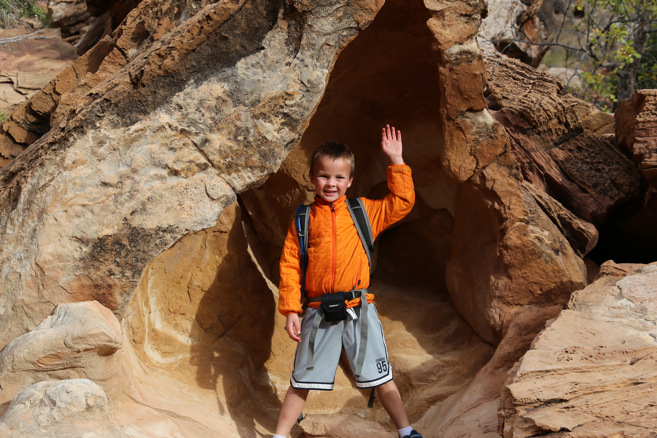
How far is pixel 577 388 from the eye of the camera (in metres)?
2.24

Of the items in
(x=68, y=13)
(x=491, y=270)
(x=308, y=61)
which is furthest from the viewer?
(x=68, y=13)

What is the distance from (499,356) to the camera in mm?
3412

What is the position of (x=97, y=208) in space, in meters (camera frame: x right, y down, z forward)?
(-1.17, -0.05, 3.17)

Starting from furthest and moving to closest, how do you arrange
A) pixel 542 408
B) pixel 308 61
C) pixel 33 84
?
pixel 33 84
pixel 308 61
pixel 542 408

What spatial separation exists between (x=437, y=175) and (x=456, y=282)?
0.73 meters

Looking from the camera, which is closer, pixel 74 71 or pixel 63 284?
pixel 63 284

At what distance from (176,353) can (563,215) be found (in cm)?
256

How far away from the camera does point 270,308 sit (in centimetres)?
434

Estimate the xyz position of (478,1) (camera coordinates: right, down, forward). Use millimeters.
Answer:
(806, -1171, 3446)

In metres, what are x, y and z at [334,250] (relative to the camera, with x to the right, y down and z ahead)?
(0.03, 0.16, 3.32)

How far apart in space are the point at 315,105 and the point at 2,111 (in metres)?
6.02

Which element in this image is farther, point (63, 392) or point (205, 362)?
point (205, 362)

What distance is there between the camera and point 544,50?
10.2m

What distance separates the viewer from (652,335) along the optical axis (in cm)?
260

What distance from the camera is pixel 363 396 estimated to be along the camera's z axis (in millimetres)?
4066

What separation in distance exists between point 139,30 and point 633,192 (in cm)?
370

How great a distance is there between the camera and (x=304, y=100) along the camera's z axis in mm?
3272

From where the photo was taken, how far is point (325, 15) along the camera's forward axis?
10.6ft

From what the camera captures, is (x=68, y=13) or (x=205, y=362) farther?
(x=68, y=13)

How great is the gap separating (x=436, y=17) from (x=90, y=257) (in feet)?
7.17

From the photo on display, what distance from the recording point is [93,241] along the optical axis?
3141 mm

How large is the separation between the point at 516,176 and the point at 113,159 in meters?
2.29
